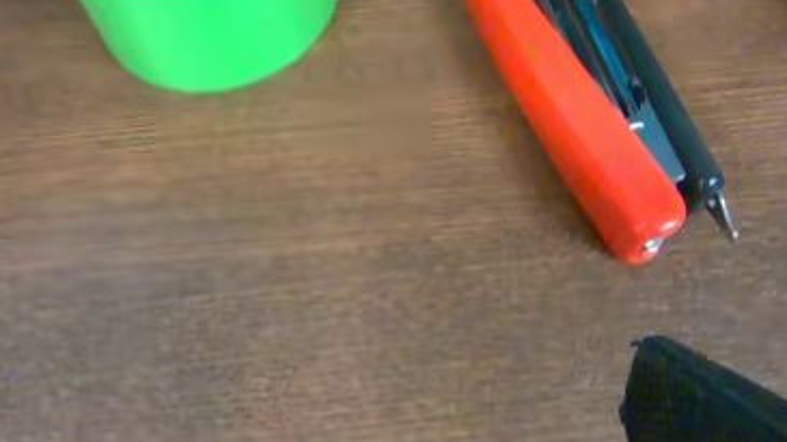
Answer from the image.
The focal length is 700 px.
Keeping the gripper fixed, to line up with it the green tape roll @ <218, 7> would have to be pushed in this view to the right.
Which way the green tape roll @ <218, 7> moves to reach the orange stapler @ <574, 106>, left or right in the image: right.
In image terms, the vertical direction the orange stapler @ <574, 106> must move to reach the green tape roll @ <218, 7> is up.
